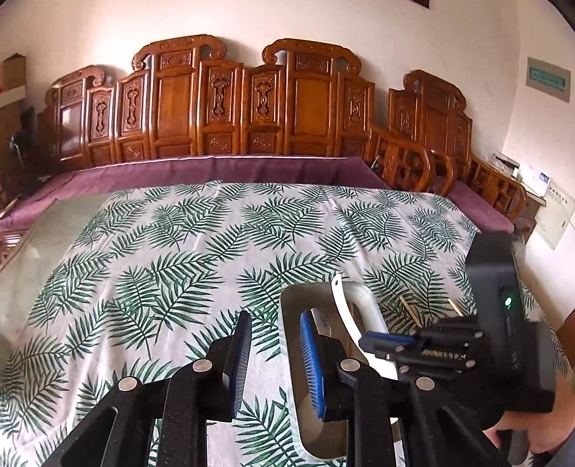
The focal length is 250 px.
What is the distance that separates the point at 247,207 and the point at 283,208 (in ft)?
0.263

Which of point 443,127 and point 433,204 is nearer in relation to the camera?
point 433,204

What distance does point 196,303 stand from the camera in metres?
0.324

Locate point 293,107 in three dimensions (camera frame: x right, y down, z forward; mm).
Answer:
(35, -644, 1152)

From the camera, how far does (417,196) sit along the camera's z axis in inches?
28.12

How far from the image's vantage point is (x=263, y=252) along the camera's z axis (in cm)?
42.8

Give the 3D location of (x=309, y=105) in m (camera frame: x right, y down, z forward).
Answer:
(0.118, -0.659, 1.158)

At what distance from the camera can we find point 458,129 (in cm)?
126.1

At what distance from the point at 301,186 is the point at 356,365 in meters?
0.610

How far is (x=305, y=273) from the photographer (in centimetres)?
39.7

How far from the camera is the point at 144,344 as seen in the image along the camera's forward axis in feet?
0.844

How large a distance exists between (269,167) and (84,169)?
1.101 metres

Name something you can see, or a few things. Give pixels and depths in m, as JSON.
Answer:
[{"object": "purple-cushioned carved wooden bench", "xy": [237, 101], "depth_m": 1.105}]

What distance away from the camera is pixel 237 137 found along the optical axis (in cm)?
117.3

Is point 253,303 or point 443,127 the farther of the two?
point 443,127

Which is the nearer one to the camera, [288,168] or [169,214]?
[169,214]

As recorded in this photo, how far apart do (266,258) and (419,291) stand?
0.274 m

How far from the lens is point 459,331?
0.541 feet
